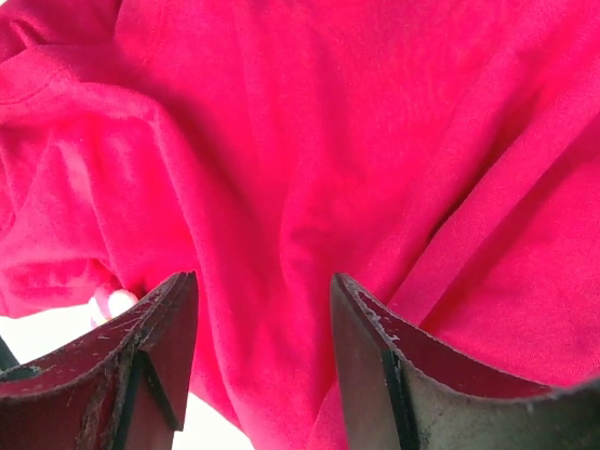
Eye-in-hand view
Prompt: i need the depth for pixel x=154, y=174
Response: About 8.9 in.

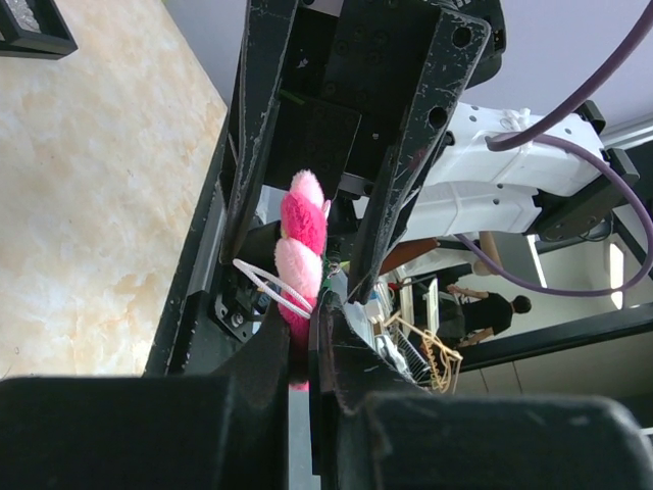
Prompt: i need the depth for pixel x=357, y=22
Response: About 7.3 in.

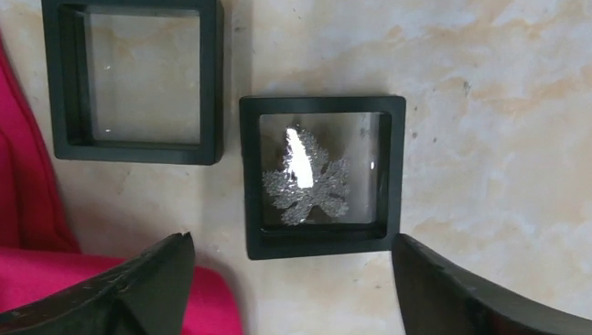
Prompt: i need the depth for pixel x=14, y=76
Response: About 7.2 in.

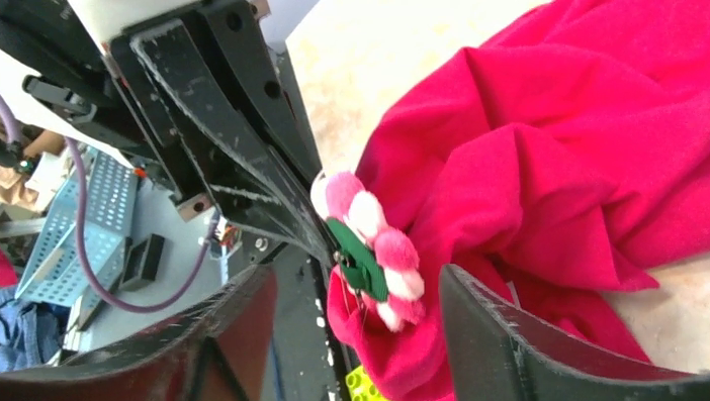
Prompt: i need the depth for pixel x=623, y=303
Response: About 8.5 in.

